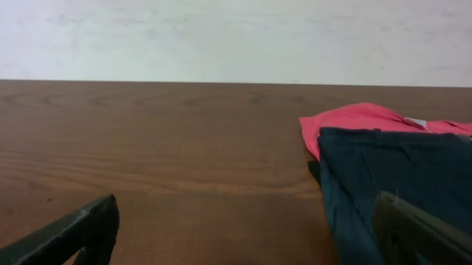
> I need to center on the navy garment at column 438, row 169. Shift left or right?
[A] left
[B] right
B
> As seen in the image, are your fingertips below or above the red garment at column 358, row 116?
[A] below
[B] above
A
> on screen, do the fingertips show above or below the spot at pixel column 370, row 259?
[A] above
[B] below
A
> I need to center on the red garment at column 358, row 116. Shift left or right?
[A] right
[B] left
A
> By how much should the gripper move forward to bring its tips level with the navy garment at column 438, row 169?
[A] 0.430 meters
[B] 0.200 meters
B
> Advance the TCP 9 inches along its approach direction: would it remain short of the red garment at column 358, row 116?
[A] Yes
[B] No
A
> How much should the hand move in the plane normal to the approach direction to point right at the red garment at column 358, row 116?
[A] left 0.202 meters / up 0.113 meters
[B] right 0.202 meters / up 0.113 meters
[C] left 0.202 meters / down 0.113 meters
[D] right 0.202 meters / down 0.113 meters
D
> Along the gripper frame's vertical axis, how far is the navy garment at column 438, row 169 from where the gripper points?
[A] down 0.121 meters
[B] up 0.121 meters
A
